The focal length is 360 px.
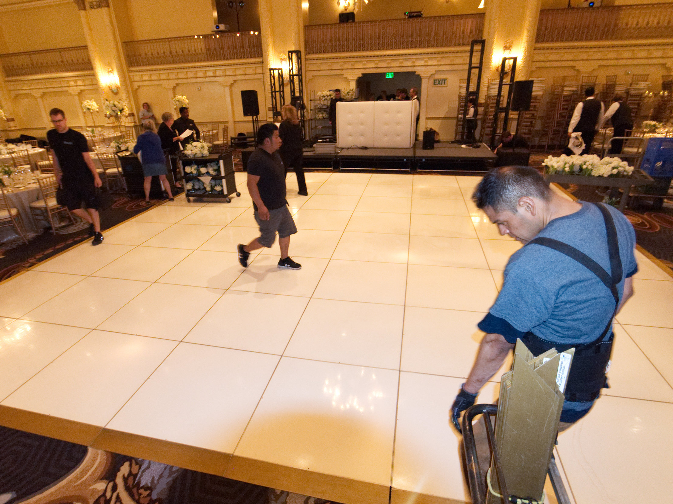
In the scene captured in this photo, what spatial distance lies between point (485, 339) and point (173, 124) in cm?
690

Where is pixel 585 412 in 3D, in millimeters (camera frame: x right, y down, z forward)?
(821, 534, 1221)

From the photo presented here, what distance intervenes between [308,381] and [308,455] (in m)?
0.51

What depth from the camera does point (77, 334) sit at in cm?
275

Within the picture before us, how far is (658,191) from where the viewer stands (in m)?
5.27

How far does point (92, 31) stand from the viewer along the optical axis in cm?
1202

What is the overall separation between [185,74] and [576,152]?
12050 millimetres

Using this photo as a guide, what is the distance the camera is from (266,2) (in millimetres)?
10568

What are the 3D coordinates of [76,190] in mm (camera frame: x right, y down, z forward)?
(-3067, -721, 4094)

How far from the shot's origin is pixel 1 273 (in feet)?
12.4

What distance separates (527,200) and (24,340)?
3501 mm

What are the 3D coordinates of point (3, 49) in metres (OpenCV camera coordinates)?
(-13.20, -8.04, 13.61)

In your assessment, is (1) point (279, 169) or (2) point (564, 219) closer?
(2) point (564, 219)

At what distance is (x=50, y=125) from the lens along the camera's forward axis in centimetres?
1406

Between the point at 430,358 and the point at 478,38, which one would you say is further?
the point at 478,38

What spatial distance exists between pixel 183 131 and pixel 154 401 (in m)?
5.74

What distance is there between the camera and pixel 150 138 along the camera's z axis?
215 inches

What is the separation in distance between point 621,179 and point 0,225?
7.58 m

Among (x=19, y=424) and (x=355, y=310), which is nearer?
(x=19, y=424)

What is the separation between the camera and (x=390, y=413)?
6.74ft

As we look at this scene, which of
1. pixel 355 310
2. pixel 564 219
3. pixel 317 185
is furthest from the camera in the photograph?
pixel 317 185

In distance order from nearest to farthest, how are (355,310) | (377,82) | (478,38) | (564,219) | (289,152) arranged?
(564,219)
(355,310)
(289,152)
(478,38)
(377,82)

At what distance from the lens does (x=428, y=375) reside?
2.31 metres
